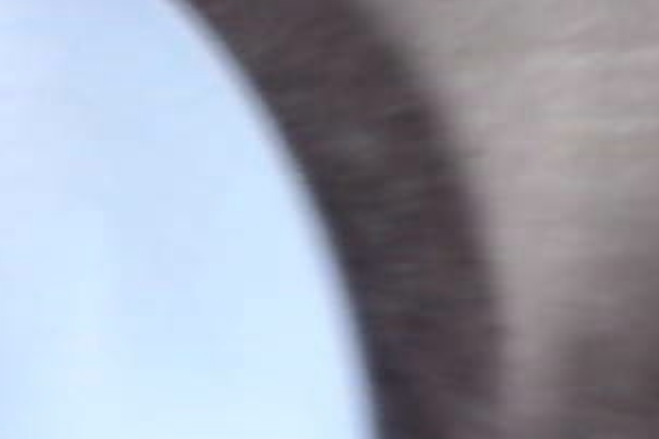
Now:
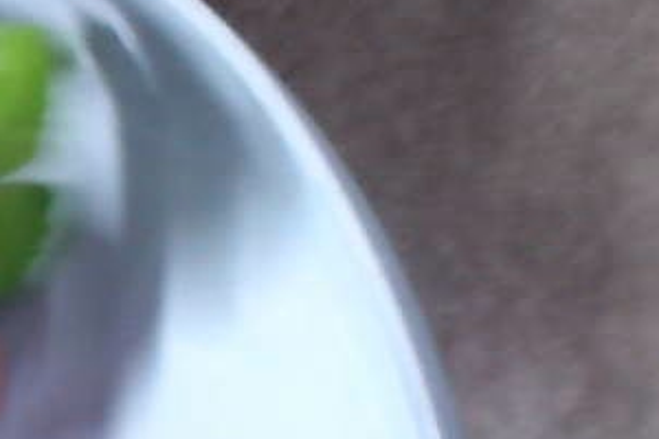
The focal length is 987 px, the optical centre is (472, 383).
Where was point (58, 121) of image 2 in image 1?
out of view
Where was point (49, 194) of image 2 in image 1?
out of view
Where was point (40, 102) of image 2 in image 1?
out of view
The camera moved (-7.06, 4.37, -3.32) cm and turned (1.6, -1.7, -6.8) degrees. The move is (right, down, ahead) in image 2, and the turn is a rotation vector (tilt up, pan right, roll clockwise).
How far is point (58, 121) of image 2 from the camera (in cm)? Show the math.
Match in image 1: out of view, so can't triangulate
Estimated depth ≈ 17.2 cm
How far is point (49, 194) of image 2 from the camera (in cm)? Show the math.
Match in image 1: out of view, so can't triangulate
Estimated depth ≈ 17.8 cm
